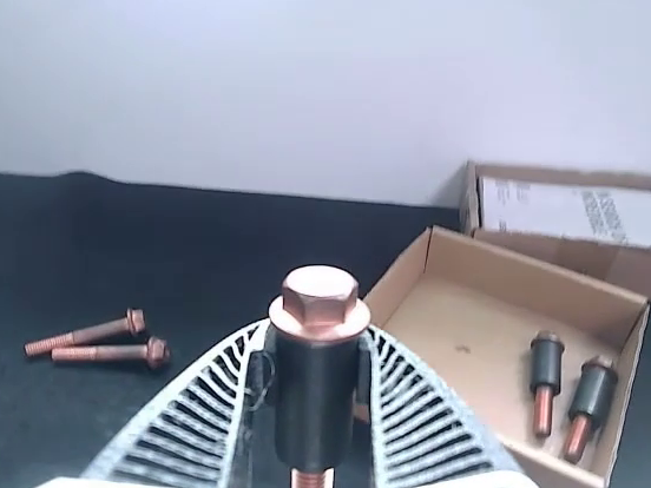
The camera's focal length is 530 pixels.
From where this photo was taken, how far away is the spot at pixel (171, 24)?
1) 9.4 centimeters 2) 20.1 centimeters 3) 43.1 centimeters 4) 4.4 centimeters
3
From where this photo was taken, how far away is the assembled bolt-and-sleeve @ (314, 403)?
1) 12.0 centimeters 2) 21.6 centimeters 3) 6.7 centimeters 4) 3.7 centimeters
1
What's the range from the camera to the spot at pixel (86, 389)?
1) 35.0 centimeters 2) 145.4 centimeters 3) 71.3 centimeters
1
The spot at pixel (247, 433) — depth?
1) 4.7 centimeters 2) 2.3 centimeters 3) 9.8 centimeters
3
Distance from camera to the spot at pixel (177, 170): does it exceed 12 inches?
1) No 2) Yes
2
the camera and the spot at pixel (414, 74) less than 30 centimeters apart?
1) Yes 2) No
2
